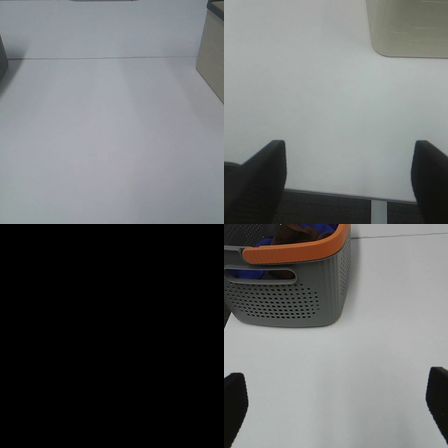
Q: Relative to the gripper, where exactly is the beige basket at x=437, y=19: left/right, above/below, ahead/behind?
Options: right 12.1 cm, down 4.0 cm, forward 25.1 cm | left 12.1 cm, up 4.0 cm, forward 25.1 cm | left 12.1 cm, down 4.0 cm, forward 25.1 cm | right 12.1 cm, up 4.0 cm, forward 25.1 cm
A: right 12.1 cm, up 4.0 cm, forward 25.1 cm
